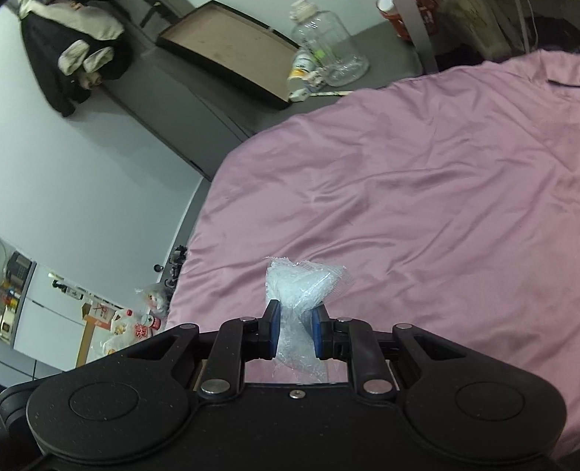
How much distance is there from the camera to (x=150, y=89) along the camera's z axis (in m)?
1.061

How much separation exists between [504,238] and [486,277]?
41 millimetres

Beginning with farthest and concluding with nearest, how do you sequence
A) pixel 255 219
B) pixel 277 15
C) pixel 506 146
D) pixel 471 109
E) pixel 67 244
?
pixel 67 244
pixel 277 15
pixel 255 219
pixel 471 109
pixel 506 146

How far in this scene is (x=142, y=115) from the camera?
4.029 ft

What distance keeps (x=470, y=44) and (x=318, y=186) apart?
678mm

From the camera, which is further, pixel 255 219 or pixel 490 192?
pixel 255 219

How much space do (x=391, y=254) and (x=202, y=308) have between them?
11.31 inches

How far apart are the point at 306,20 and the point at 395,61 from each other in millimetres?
209

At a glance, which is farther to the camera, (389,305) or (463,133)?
(463,133)

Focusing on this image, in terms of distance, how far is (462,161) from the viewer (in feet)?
0.835

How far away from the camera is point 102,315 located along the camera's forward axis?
1.405m

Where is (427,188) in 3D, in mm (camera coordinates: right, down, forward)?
(148, -51, 271)

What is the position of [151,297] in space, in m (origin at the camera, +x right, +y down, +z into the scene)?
(-0.647, 0.284, 1.157)

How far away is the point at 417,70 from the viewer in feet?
1.401

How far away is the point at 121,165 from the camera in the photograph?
46.80 inches

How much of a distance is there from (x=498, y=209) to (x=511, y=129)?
0.372ft

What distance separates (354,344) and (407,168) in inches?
10.88

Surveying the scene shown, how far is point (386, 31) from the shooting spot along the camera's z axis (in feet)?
1.908

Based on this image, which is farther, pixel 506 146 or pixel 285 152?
pixel 285 152

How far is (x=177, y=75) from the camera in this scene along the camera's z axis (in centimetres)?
54.7

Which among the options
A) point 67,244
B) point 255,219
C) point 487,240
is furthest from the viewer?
point 67,244

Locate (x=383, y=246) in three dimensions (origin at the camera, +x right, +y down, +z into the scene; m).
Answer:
(0.097, 0.011, 0.275)

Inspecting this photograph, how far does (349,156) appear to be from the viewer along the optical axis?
37.0cm
